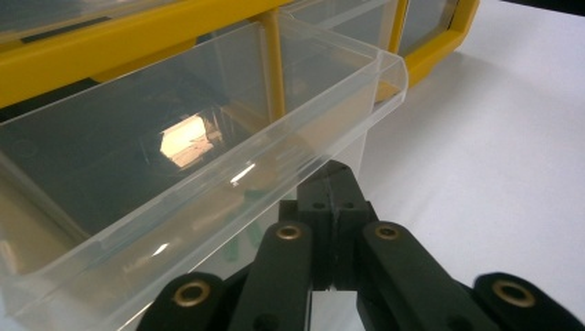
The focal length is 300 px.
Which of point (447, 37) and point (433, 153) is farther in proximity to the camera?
point (447, 37)

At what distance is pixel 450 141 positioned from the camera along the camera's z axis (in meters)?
0.229

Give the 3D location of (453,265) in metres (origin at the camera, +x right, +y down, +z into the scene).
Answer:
(0.087, 0.054, 0.162)

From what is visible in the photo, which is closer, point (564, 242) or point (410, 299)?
point (410, 299)

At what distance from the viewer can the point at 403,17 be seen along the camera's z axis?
0.727 feet

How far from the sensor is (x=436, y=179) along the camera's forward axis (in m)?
0.203

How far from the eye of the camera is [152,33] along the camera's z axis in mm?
103

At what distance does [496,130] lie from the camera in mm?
236

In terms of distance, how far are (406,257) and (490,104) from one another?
25.8 centimetres

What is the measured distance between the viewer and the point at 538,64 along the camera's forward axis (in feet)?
0.998

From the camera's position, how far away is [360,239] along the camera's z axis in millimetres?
73

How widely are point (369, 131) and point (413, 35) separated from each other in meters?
0.103

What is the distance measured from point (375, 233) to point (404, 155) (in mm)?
161

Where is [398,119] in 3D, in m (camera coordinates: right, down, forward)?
(0.087, -0.038, 0.248)

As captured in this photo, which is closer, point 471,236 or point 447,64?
point 471,236

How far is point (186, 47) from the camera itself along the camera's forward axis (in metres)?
0.116

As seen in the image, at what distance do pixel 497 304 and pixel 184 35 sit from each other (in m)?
0.120

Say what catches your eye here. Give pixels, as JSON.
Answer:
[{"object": "clear plastic drawer", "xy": [207, 138]}]
